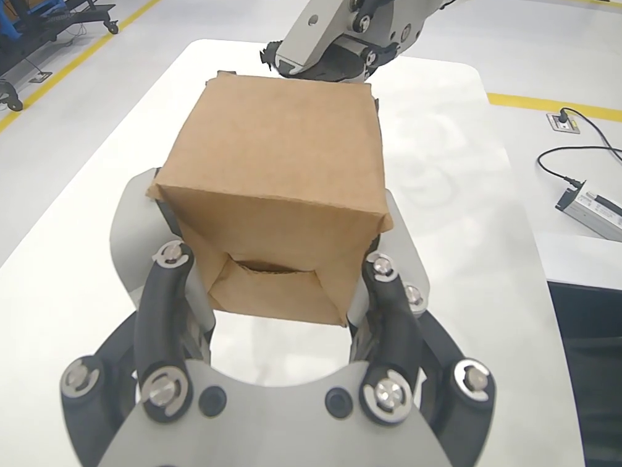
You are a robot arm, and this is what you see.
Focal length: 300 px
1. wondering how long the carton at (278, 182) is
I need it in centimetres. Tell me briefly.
The physical length of the carton at (278, 182) comes to roughly 11.1 cm.
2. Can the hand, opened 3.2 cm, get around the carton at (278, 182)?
No
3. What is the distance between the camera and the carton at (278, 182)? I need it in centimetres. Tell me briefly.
Along the camera's viewing axis, the carton at (278, 182) is 9.8 cm out.
